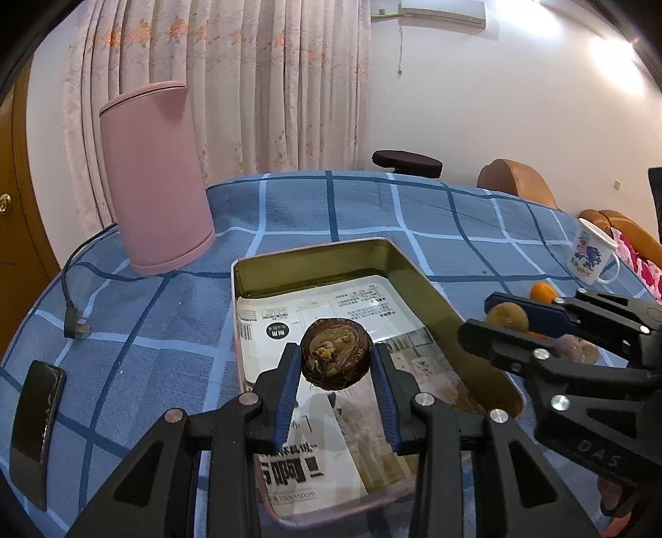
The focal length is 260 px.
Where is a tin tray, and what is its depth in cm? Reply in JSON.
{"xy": [418, 273], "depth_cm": 20.7}
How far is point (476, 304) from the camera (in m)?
0.241
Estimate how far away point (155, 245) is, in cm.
24.9
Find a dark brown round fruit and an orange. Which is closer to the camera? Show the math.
Dark brown round fruit: pixel (335, 354), depth ~ 11.6 cm
Orange: pixel (543, 292), depth ~ 22.2 cm
Compare the depths: 11.6 < 22.2
Closer: dark brown round fruit
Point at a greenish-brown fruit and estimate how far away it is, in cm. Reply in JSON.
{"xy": [507, 317], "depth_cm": 10.6}
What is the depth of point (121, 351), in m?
0.168
